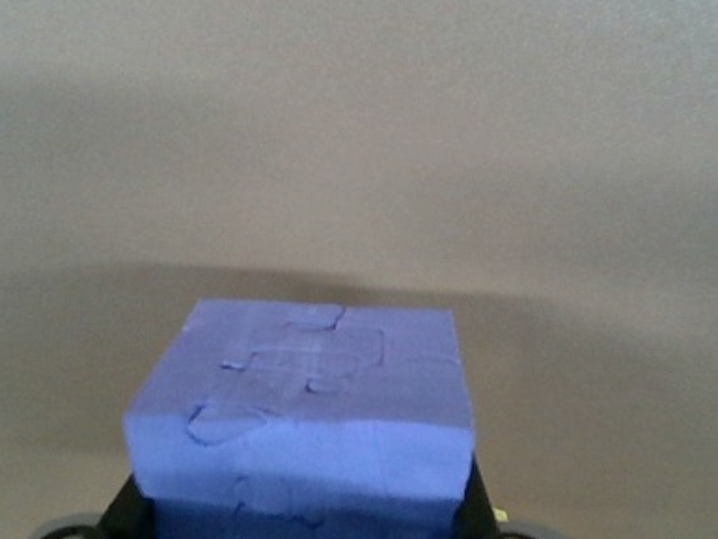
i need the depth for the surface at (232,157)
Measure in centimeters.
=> It's roughly 21.7 cm from the lens.
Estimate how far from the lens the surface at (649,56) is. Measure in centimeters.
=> That's 20.5 cm.
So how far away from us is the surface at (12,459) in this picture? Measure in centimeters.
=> About 25.3 cm.
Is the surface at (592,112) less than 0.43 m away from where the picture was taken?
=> yep
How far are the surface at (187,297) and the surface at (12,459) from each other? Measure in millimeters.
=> I get 89 mm.
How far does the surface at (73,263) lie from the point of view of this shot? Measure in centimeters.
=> I'd estimate 22.9 cm.
